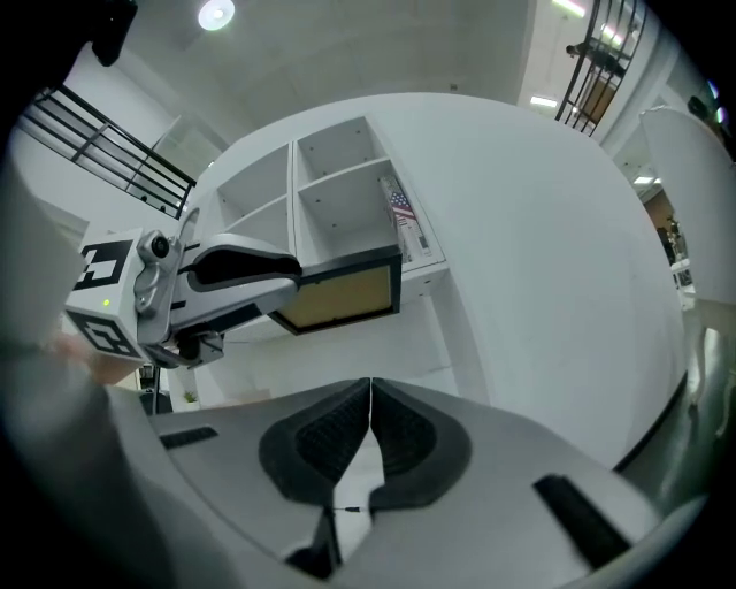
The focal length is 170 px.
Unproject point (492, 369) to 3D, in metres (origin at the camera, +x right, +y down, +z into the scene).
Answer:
(0.203, 0.127, 0.241)

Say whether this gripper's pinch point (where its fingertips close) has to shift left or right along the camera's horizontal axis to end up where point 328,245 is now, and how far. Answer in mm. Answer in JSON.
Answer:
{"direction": "left", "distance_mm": 134}

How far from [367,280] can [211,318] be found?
133mm

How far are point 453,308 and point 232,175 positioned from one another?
0.92 m

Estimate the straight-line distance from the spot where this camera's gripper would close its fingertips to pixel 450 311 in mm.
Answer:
309

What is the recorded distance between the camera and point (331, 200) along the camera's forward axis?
18.36 inches

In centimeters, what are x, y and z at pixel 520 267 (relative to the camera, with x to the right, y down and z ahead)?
(49.2, -8.7, 46.4)

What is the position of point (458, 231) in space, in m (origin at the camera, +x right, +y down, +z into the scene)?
(0.293, -0.208, 0.527)

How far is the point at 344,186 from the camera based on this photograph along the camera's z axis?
43.0cm

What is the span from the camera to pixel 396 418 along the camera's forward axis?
0.255 ft

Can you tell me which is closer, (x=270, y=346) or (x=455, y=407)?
(x=455, y=407)

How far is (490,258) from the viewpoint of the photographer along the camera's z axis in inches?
19.38

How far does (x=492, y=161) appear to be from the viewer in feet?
1.80

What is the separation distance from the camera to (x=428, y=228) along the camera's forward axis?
1.039ft

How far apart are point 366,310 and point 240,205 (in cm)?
88.0

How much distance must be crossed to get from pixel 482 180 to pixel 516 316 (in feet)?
1.74

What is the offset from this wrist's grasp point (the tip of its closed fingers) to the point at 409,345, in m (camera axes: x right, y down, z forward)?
(0.131, 0.111, 0.423)

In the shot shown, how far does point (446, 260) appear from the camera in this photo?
0.974ft

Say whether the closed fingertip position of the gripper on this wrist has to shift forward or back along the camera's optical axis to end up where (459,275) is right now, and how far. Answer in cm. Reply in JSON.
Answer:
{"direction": "forward", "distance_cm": 17.9}

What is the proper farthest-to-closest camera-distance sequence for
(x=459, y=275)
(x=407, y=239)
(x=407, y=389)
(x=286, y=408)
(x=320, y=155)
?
(x=320, y=155) > (x=407, y=239) > (x=459, y=275) > (x=407, y=389) > (x=286, y=408)

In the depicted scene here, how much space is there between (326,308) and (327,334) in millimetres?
426

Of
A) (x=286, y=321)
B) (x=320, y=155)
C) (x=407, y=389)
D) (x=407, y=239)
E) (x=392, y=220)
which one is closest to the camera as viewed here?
(x=407, y=389)

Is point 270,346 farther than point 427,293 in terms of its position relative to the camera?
Yes

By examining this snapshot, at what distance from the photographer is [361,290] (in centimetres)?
17.5

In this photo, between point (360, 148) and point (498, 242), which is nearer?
point (498, 242)

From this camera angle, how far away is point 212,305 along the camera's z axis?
9.8 cm

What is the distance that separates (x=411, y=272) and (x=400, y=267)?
151 mm
